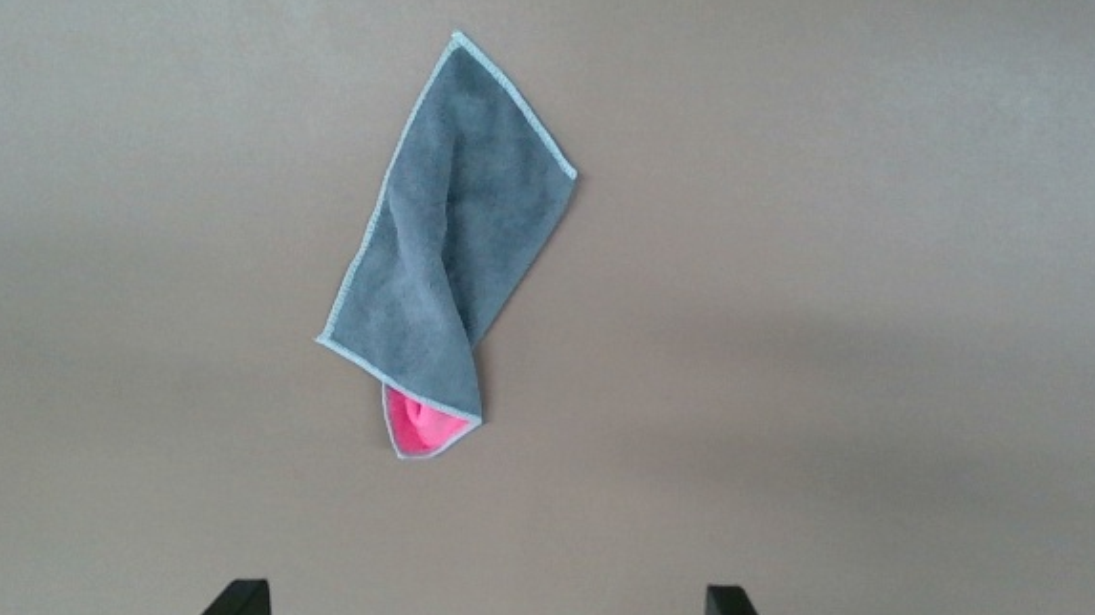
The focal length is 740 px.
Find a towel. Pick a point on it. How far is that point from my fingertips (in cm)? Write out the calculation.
Where the fingertips would meet: at (494, 600), depth ≈ 16.4 cm
Towel: at (476, 186), depth ≈ 50.5 cm
Forward = object depth - fingertip depth = 50.5 - 16.4 = 34.1 cm
Right of the fingertips ≈ -3.5 cm
Down from the fingertips ≈ -15.9 cm
Total distance = √(forward² + right² + down²) = √(34.1² + (-3.5)² + (-15.9)²) = 37.8 cm
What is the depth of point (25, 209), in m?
0.53
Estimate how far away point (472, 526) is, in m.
0.57
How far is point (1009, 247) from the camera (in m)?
0.50
